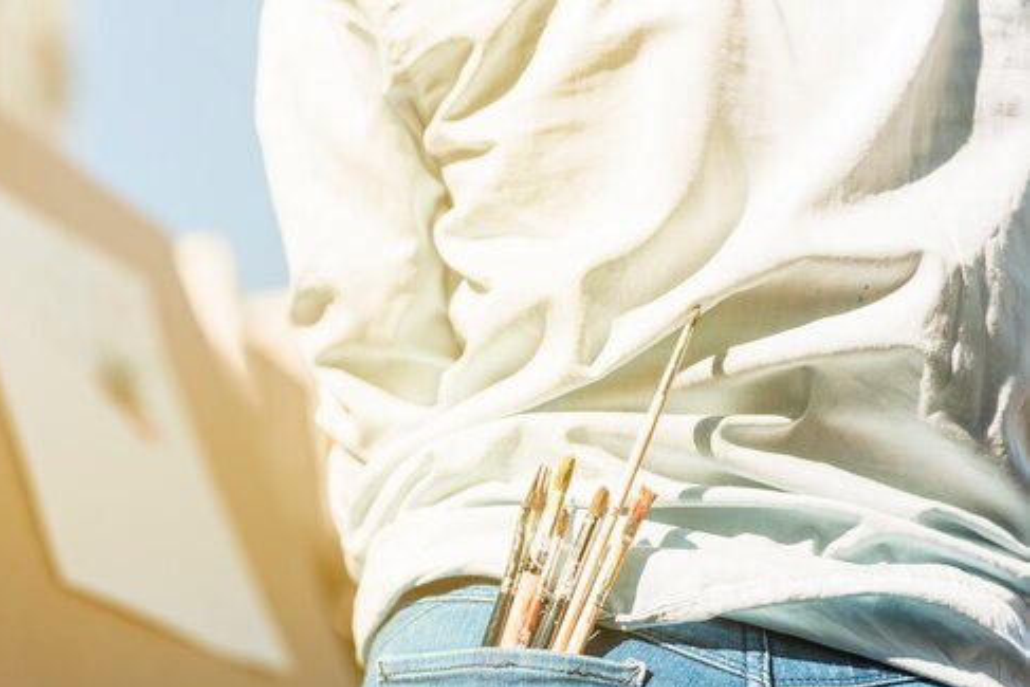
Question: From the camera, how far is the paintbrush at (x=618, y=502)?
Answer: Depth: 1.28 m.

